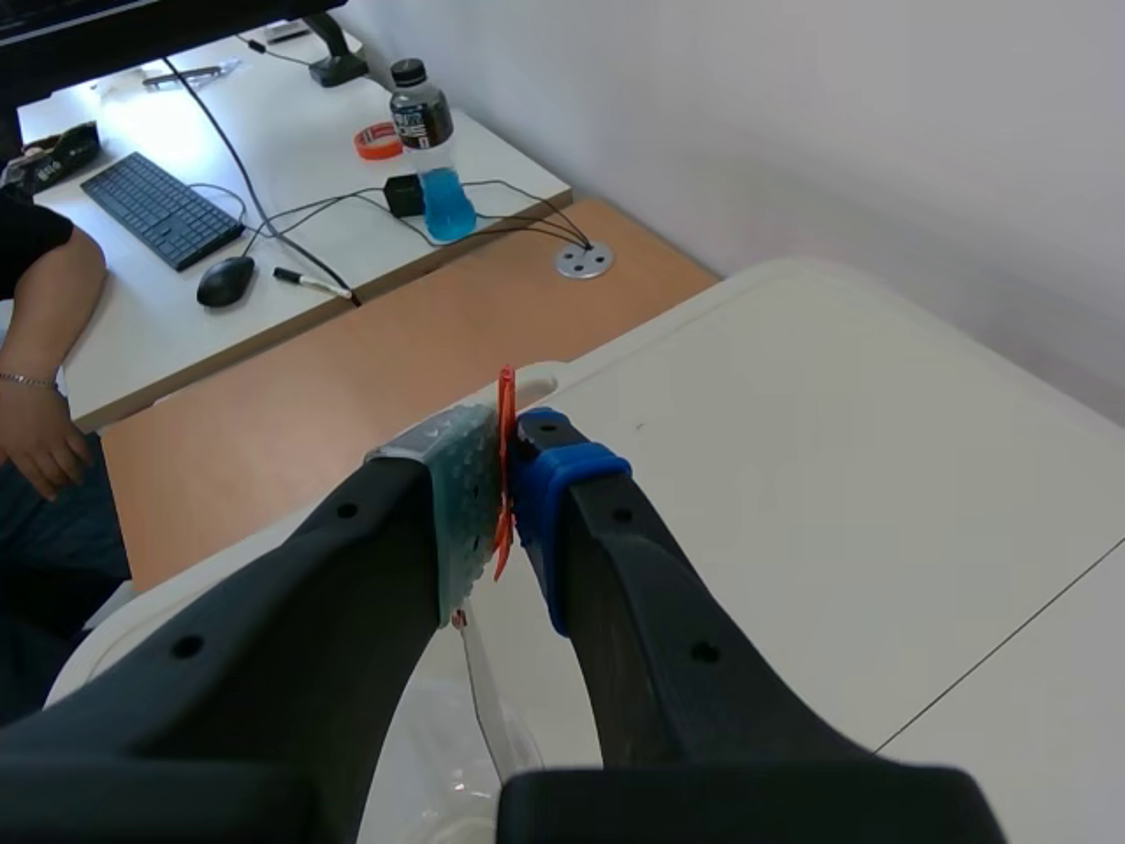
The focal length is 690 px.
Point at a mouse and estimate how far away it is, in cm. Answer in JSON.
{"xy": [225, 283], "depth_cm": 90.0}
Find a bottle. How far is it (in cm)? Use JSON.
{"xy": [431, 148], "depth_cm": 85.5}
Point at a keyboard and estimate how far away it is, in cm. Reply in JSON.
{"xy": [167, 210], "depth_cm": 106.2}
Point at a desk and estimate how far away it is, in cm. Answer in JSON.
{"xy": [178, 352], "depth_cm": 84.5}
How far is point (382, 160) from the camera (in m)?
1.10
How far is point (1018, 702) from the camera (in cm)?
29.4
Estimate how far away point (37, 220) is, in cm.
88.0
